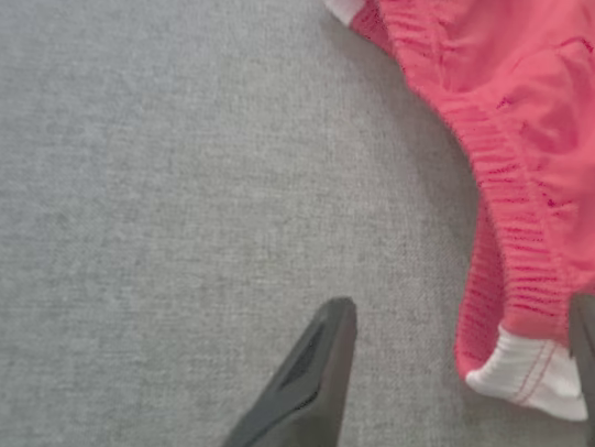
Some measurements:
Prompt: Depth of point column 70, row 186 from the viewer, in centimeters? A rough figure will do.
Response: Approximately 17 centimeters

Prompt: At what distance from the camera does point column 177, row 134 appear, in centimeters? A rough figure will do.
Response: Approximately 18 centimeters

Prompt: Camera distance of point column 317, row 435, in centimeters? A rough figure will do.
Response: Approximately 8 centimeters

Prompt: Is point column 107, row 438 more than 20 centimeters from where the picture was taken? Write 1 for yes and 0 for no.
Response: 0

